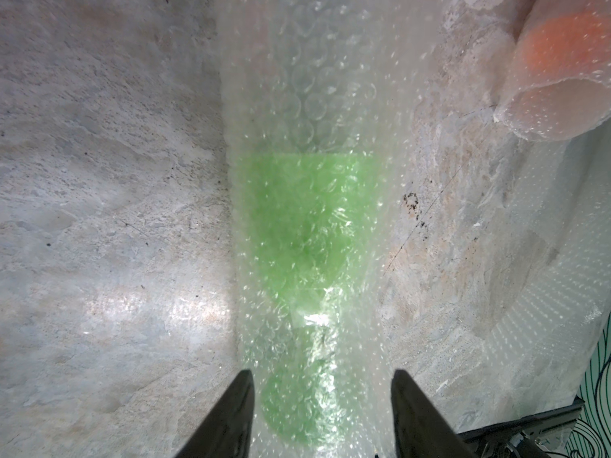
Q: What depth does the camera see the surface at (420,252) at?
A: Roughly 25.9 centimeters
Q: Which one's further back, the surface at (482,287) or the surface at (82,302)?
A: The surface at (482,287)
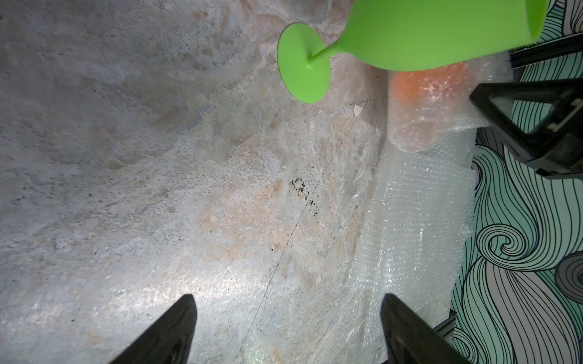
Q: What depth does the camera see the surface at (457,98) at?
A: Roughly 23.0 centimeters
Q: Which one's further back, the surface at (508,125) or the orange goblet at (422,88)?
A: The orange goblet at (422,88)
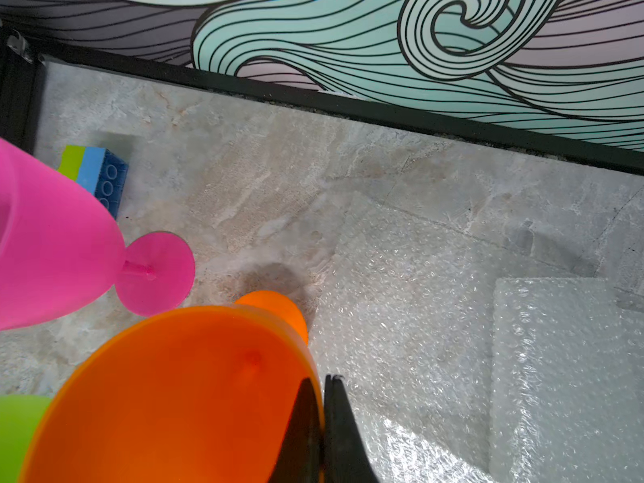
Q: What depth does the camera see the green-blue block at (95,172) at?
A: Roughly 23.9 centimeters
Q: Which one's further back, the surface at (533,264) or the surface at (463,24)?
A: The surface at (533,264)
